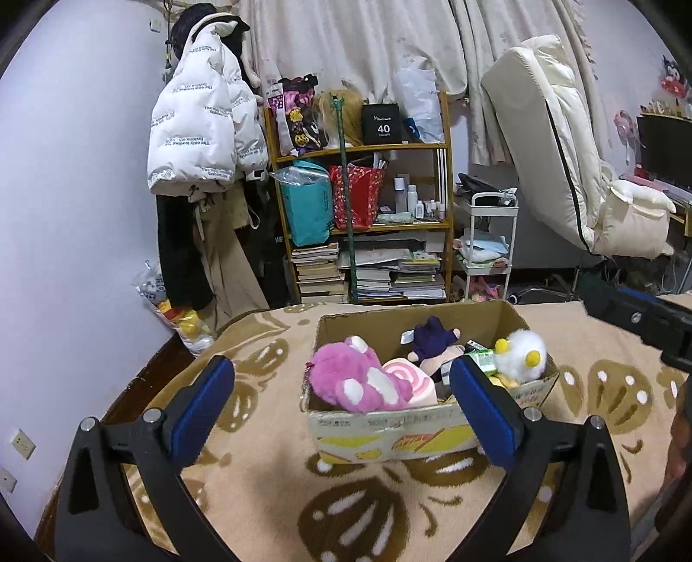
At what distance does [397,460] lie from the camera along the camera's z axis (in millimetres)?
237

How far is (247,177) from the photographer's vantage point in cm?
88.3

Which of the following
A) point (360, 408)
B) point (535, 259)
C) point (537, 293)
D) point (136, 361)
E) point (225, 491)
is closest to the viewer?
point (360, 408)

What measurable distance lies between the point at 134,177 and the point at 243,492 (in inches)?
47.23

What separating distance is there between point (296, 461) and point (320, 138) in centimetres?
104.9

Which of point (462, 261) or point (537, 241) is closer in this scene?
point (462, 261)

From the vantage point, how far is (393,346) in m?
0.334

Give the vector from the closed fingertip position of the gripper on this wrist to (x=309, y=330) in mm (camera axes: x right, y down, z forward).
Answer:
(-60, 54, 357)

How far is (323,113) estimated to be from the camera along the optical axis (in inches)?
35.73

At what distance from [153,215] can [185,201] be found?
0.297 m

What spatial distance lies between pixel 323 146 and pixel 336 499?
1.083m

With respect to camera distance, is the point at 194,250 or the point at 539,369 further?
the point at 194,250

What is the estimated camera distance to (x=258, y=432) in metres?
0.294

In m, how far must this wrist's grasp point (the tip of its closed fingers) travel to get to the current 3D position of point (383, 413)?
0.092

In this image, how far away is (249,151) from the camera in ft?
2.670

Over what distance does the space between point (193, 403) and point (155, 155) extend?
773 millimetres

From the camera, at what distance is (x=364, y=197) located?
38.71 inches

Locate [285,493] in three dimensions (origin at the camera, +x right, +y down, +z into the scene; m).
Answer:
(-0.061, 0.227, 0.215)

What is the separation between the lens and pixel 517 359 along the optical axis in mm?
211

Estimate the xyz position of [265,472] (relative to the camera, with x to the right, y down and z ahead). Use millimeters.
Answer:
(-87, 217, 239)

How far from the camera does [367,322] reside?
1.046 ft

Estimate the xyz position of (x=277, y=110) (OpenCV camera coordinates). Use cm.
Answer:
(-24.3, -64.1, 82.9)

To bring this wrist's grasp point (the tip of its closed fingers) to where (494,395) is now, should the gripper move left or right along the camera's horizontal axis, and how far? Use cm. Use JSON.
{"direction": "right", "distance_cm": 5.3}

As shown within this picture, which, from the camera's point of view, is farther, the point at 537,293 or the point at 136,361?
the point at 537,293

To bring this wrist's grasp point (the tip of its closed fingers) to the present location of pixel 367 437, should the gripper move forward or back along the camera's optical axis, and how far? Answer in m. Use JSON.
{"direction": "forward", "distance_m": 0.076}

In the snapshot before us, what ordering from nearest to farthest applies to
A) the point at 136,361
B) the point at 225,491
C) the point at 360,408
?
the point at 360,408, the point at 225,491, the point at 136,361

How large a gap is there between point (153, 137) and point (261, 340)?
26.29 inches
